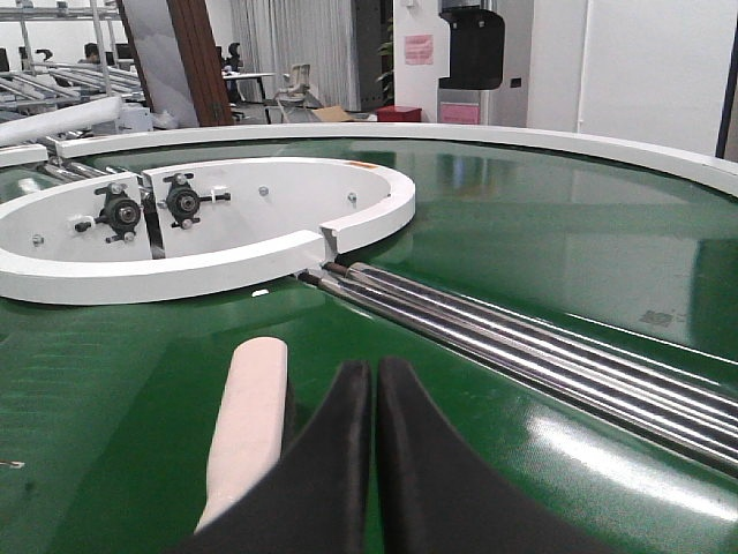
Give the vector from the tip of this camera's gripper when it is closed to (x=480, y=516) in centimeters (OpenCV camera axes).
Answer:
(1.2, -0.1, -5.7)

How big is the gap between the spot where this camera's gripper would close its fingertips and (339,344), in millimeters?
390

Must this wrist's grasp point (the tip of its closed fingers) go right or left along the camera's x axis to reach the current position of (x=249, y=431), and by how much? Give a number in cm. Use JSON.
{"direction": "left", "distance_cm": 6.5}

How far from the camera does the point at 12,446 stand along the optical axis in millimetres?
387

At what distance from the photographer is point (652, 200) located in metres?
0.909

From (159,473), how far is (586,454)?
27.1 centimetres

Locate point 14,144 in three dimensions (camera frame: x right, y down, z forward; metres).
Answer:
(-1.052, -0.332, 1.675)

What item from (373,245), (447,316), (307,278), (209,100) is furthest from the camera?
(209,100)

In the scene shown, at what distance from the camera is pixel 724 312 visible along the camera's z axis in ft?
1.781

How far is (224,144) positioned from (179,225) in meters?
0.589

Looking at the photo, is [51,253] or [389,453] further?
[51,253]

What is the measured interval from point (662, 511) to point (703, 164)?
85.3cm

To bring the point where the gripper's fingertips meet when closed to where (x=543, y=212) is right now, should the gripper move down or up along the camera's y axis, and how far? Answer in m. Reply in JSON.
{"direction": "up", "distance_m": 0.098}

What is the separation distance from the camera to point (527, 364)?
46.6cm

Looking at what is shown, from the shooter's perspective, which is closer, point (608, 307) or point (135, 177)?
point (608, 307)

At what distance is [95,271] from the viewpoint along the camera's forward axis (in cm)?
58.8

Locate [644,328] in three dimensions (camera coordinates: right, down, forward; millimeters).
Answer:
(251, 66, 523)

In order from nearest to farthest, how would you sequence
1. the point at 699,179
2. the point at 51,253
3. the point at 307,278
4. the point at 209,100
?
the point at 307,278, the point at 51,253, the point at 699,179, the point at 209,100

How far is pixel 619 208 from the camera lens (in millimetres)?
877

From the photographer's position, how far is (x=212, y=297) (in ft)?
1.992

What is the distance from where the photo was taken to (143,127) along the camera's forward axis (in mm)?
1951

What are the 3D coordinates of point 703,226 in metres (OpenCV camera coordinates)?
(0.456, -0.042, 0.780)

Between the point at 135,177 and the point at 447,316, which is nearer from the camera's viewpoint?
the point at 447,316

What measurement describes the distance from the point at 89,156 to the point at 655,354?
1.404m

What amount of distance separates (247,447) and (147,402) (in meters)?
0.180

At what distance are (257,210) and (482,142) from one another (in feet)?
2.137

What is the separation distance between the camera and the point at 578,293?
0.595 m
